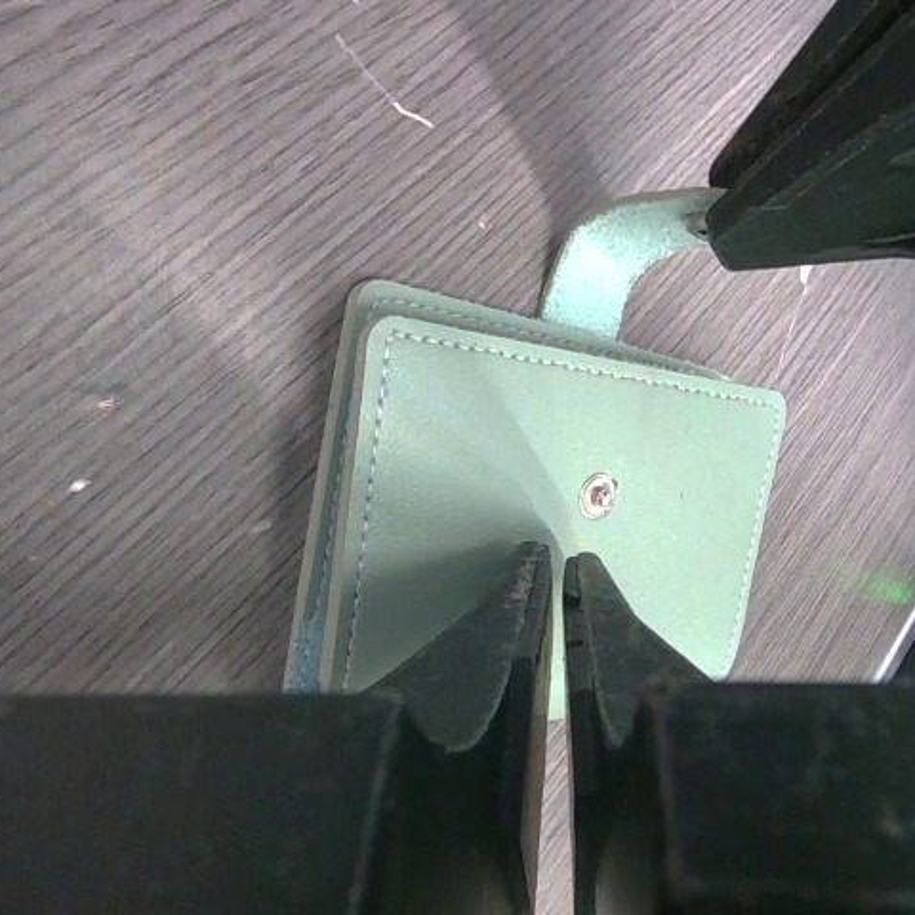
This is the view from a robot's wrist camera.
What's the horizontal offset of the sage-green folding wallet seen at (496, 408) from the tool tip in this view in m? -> 0.009 metres to the left
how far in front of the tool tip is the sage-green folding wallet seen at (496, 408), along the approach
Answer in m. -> 0.013 metres
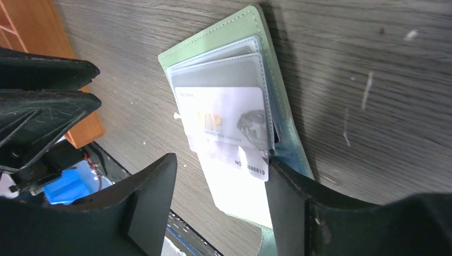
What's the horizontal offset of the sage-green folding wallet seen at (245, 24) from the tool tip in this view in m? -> 0.014 metres to the right
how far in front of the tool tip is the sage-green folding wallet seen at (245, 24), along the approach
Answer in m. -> 0.033 metres
